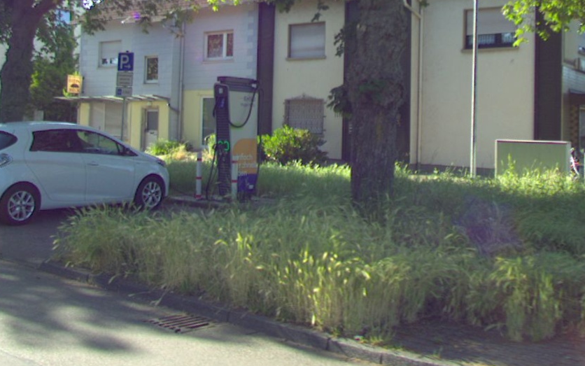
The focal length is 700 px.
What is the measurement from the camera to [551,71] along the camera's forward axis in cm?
2176

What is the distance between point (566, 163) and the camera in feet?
46.8

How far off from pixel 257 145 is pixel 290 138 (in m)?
11.1

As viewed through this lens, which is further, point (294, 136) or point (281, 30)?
point (281, 30)

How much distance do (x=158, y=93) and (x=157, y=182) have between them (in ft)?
63.8

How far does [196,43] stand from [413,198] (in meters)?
23.6

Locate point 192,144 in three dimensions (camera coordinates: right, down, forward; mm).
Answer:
(-4517, -1689, 31023)

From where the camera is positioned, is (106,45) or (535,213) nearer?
(535,213)

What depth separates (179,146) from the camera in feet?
101

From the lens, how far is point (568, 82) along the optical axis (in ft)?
72.4

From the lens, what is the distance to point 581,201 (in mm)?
10031

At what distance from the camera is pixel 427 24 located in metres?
24.2

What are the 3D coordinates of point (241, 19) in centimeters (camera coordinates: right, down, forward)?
(-221, -672, 2911)

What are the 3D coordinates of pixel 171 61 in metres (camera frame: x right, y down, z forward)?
(-5.49, -5.32, 30.84)

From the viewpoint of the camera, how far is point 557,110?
21.8m

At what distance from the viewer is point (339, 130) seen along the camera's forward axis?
86.9 feet

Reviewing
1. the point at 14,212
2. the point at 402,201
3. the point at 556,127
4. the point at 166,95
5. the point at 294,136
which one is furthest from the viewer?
the point at 166,95

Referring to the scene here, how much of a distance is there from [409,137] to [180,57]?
12.1 meters

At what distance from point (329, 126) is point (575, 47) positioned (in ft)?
29.4

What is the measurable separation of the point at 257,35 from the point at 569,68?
1230cm

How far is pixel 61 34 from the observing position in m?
21.2

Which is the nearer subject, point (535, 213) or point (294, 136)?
point (535, 213)

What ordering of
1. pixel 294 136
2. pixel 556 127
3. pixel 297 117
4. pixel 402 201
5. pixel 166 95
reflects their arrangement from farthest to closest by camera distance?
pixel 166 95
pixel 297 117
pixel 294 136
pixel 556 127
pixel 402 201
